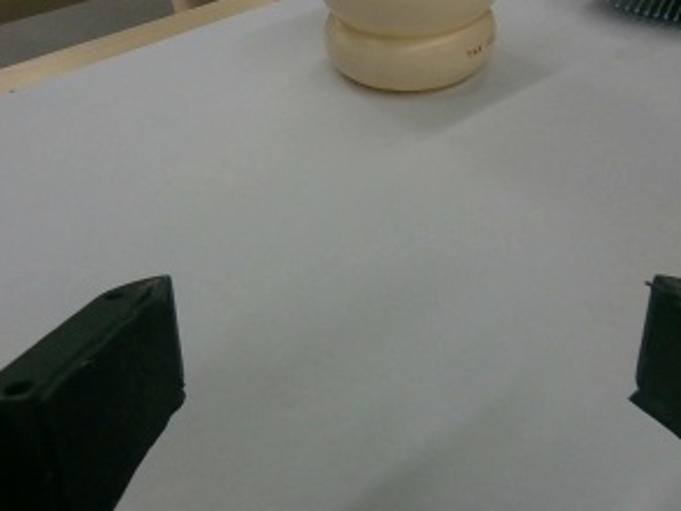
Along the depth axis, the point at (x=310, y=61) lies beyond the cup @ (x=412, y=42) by 7 centimetres.
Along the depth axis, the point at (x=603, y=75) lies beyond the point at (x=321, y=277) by 9 centimetres.
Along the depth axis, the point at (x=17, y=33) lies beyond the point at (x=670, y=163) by 126 centimetres.
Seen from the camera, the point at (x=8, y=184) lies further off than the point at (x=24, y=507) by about 21 centimetres.
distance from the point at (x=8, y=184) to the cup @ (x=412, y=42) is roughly 22 centimetres
